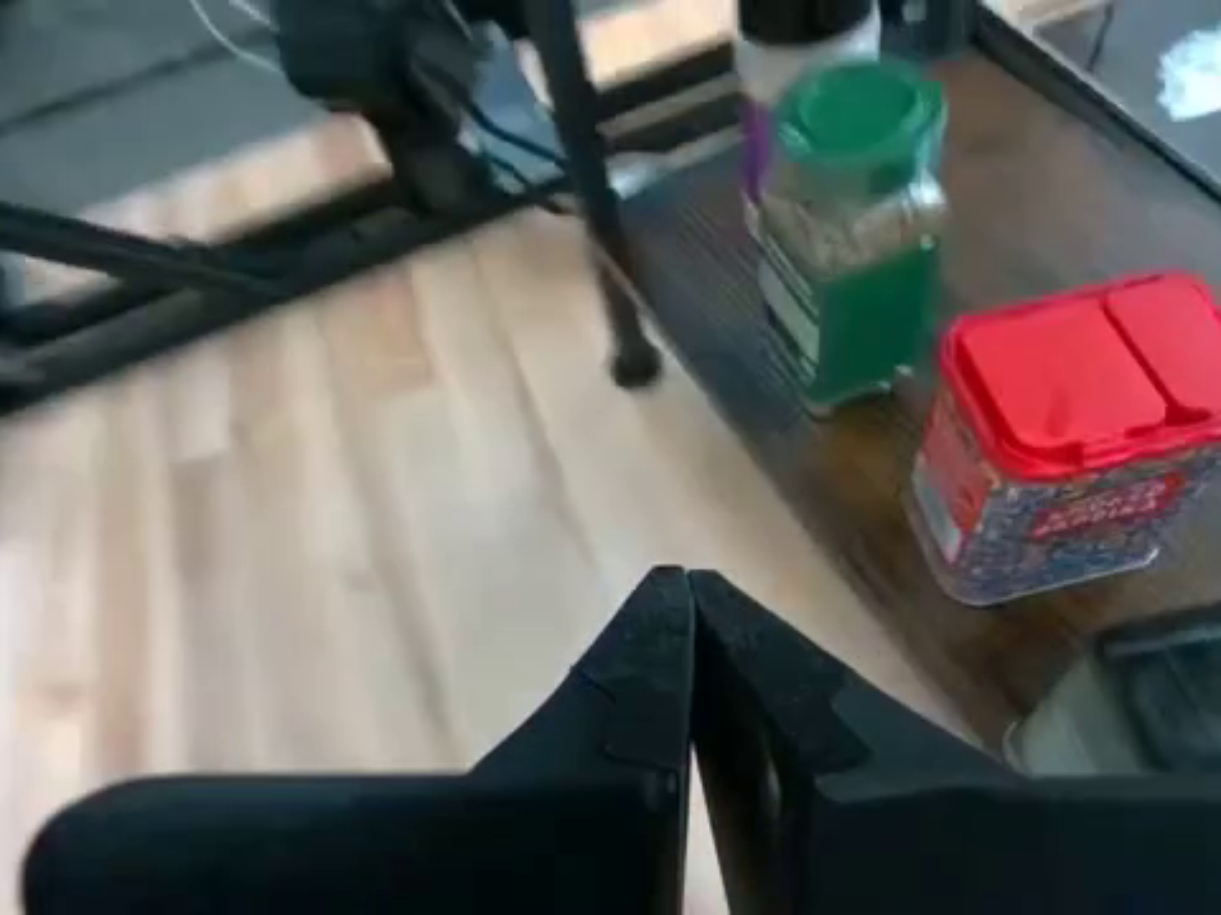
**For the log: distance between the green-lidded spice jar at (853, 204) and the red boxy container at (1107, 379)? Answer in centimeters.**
8 centimeters.

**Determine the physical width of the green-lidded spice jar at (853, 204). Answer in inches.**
2 inches.

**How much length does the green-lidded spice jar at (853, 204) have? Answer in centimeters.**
11 centimeters.

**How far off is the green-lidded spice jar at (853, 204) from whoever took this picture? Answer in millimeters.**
229 millimeters.

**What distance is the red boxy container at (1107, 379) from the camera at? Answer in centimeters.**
19 centimeters.

